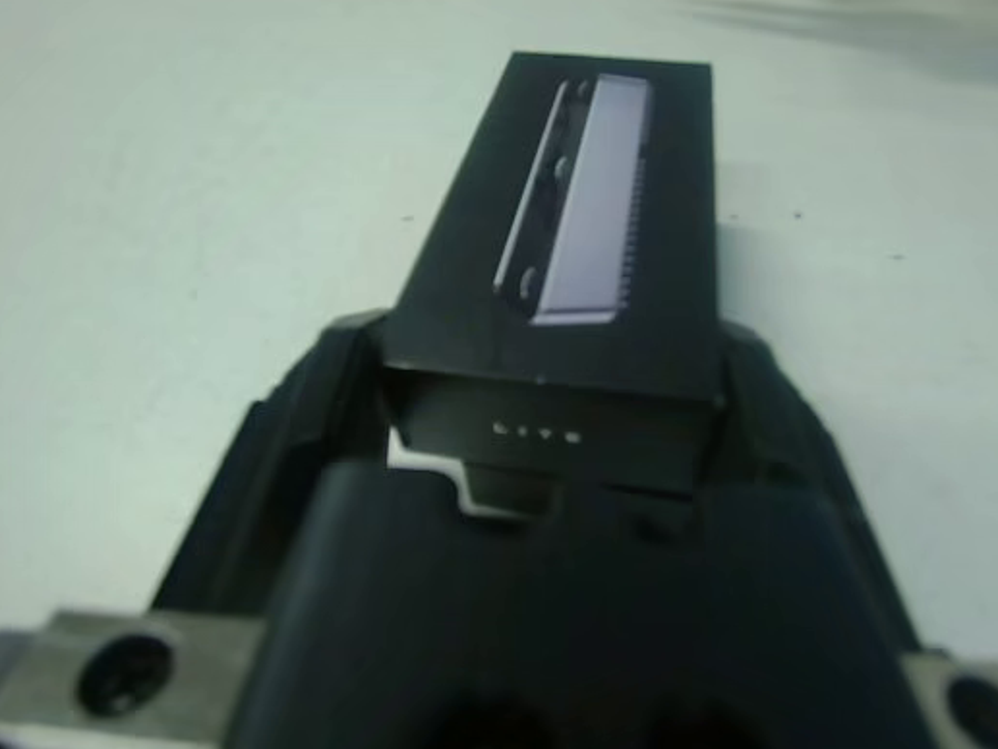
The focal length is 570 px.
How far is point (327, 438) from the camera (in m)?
0.075
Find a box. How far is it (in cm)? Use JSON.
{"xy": [554, 322], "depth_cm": 9.5}
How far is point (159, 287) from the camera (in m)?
0.164
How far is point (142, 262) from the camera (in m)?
0.168
